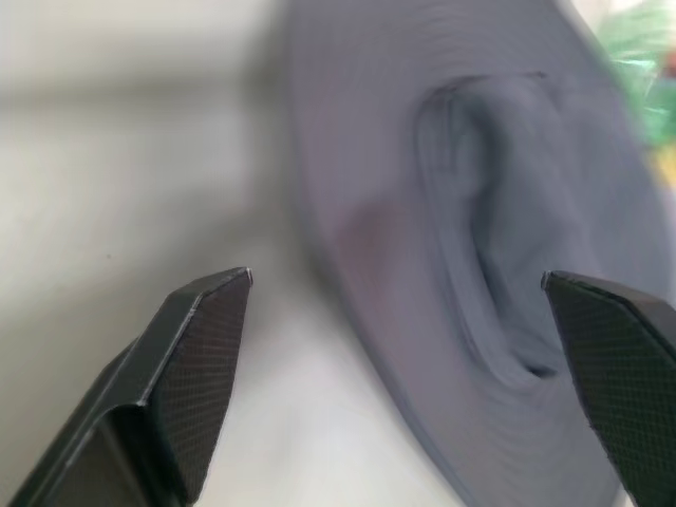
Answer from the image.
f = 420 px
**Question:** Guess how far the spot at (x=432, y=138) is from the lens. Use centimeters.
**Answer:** 16.8 cm

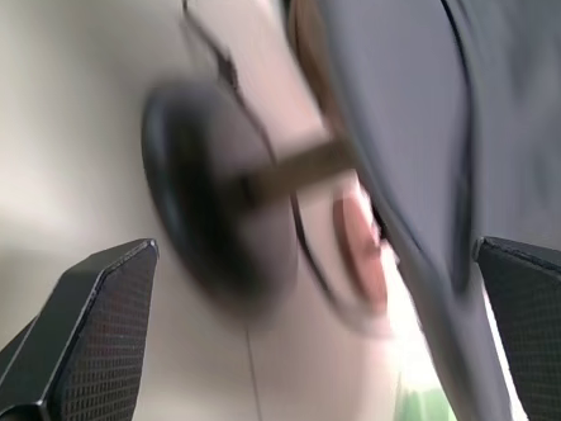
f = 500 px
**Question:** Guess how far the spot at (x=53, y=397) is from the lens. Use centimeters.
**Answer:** 5.5 cm

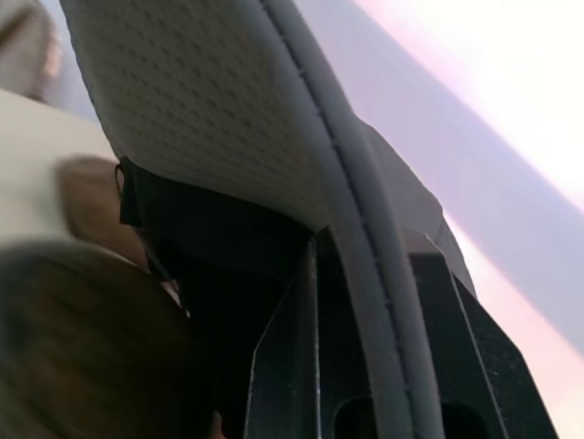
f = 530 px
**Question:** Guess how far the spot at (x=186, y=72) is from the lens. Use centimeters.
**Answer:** 7.5 cm

